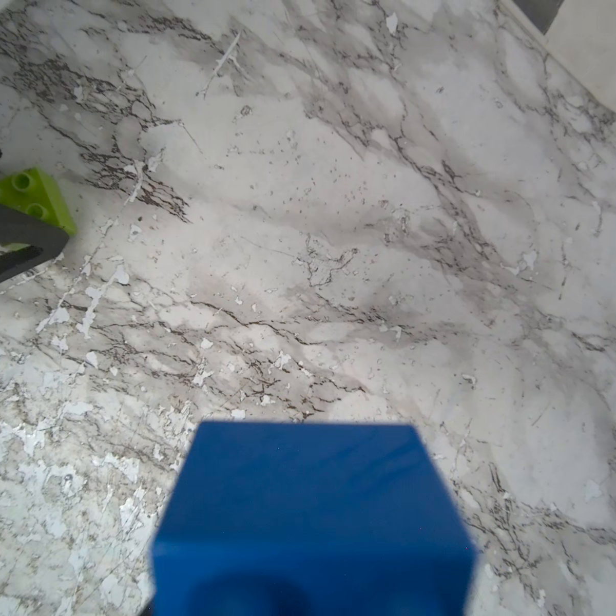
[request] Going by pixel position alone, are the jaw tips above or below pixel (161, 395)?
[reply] below
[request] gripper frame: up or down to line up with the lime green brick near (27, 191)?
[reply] up
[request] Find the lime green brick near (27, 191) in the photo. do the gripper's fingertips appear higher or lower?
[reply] lower
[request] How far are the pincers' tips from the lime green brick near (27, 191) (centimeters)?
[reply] 19.1cm
